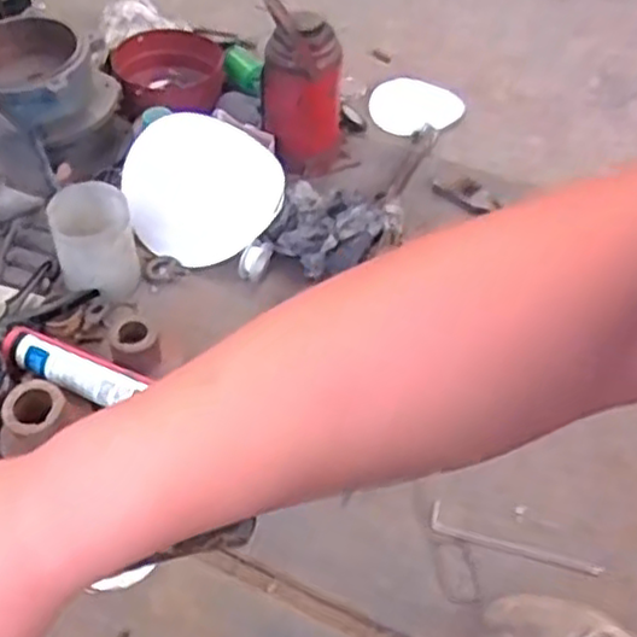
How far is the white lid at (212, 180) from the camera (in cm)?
130.1
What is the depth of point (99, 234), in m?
1.105
